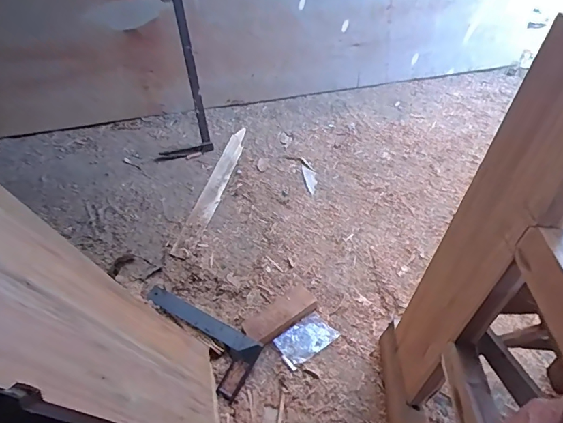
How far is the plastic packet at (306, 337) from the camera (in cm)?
92.0
